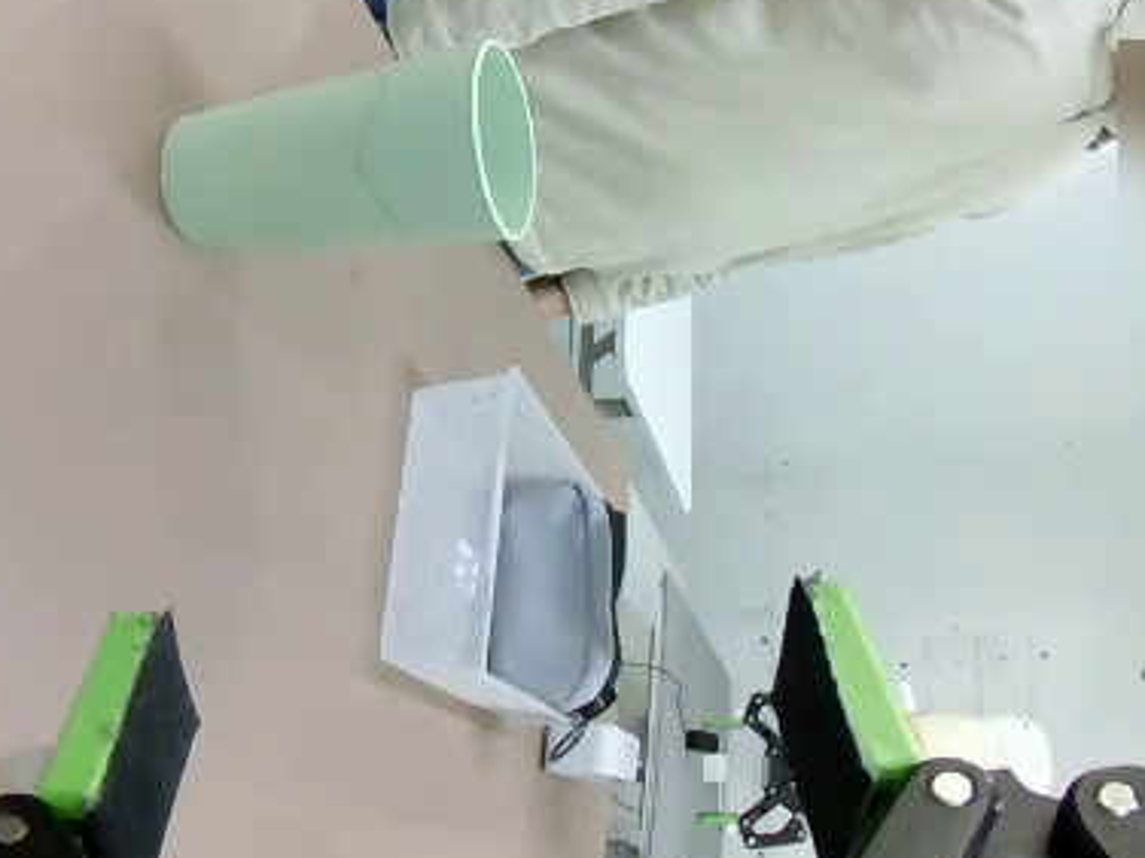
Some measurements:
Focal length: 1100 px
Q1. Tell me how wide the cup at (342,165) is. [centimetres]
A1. 7.3 centimetres.

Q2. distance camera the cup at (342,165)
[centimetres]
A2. 45.6 centimetres.

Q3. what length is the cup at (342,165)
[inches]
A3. 6.9 inches.

